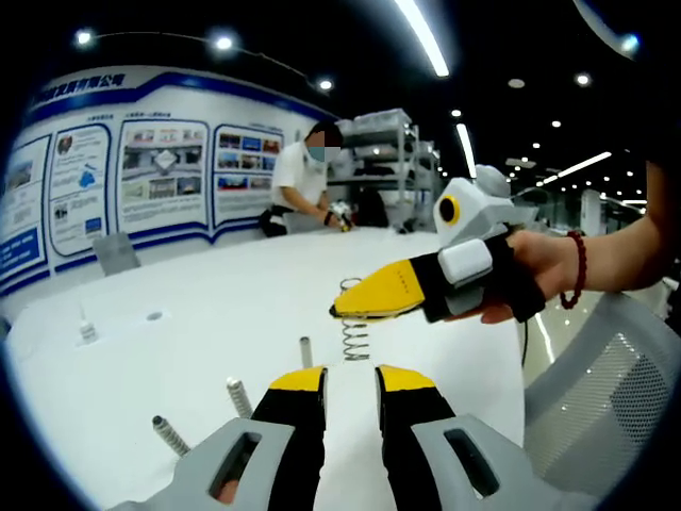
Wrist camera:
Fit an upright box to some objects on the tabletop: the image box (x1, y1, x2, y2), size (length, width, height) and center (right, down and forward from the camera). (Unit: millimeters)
metal cylindrical rod: [227, 378, 253, 418], [16, 8, 57], [-91, 136, 159] mm

